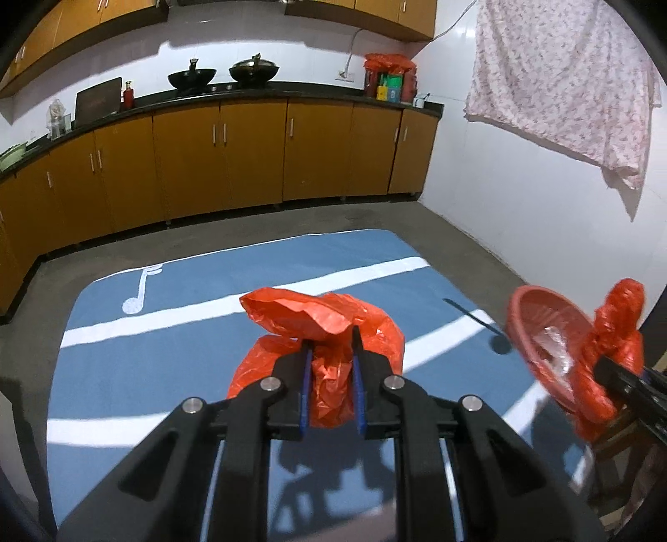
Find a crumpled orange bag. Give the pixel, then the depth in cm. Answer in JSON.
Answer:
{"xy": [321, 334], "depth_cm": 9.4}

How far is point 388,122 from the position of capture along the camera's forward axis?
1.481 meters

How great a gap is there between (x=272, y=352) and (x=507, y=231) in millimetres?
1696

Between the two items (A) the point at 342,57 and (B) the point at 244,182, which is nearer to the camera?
(B) the point at 244,182

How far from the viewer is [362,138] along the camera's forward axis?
1.496 m

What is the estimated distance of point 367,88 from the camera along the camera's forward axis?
1.677 meters

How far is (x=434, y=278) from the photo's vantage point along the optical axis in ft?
1.157

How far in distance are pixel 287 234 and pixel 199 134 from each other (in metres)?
0.766

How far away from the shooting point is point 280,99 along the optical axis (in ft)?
3.789

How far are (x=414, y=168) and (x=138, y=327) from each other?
78.69 inches

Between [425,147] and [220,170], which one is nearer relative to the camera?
[220,170]

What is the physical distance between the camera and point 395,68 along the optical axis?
149.5 centimetres

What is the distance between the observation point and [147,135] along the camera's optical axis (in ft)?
3.103

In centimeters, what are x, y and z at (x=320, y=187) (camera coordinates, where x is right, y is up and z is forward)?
(-7.6, 55.9, 161.6)

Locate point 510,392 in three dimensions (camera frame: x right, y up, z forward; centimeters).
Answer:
(19.1, -12.9, 20.4)

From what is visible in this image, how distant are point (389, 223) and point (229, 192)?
1.024 meters

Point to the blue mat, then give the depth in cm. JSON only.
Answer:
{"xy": [167, 334], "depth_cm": 22.9}

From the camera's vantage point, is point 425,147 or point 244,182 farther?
point 425,147

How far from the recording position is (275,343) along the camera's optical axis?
118mm
